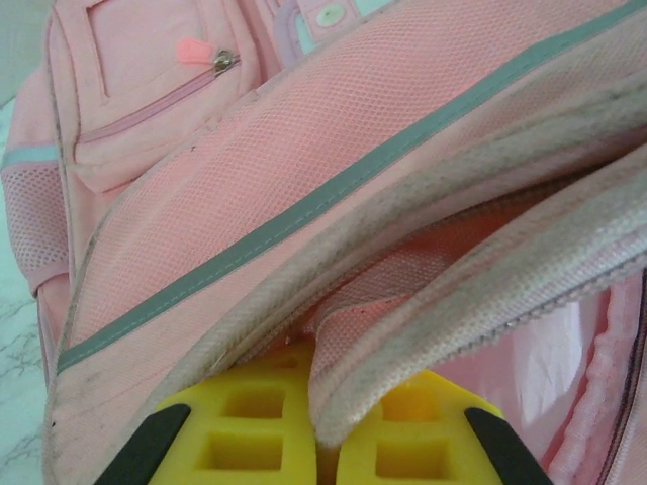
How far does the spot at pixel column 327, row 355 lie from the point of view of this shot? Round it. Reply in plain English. From where the picture was taken, the spot at pixel column 327, row 355 is about 7cm away.
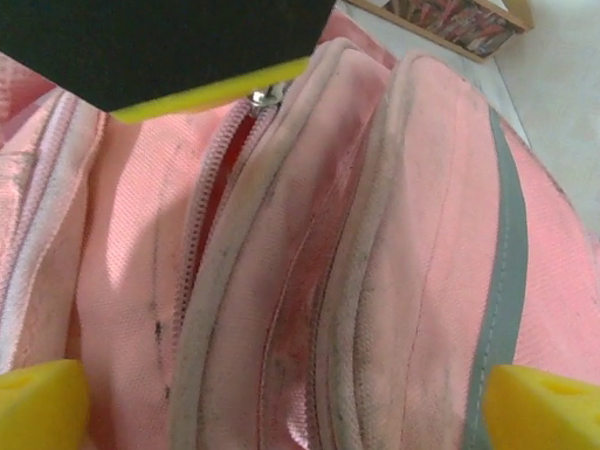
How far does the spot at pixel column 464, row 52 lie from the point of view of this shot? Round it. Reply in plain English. From where the picture was taken, the spot at pixel column 464, row 52 is about 44cm away.
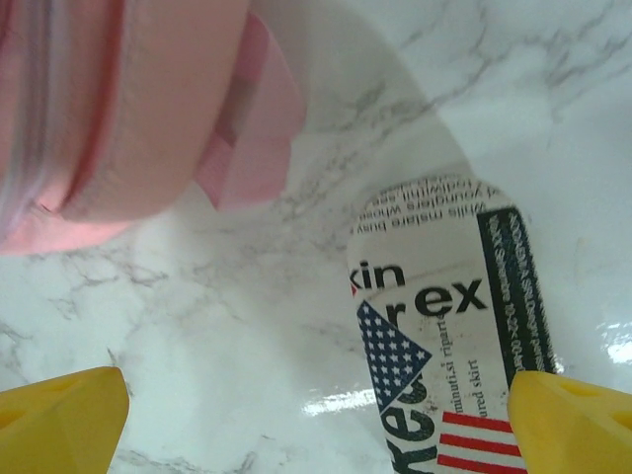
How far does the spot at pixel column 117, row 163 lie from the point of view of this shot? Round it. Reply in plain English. From where the picture was taken, the spot at pixel column 117, row 163 is about 14cm away.
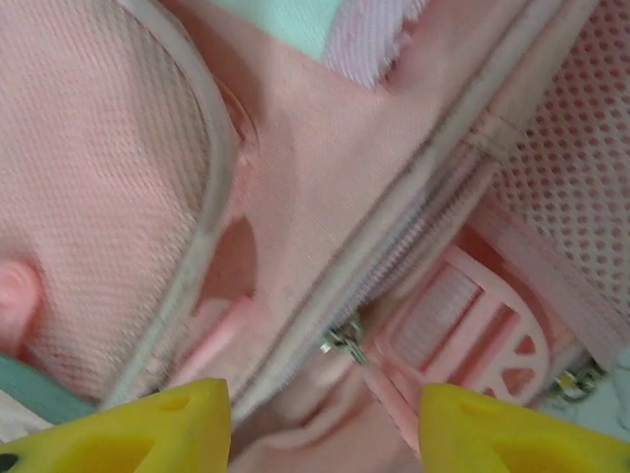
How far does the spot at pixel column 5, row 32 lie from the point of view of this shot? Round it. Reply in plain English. From where the picture was taken, the spot at pixel column 5, row 32 is about 12cm away.
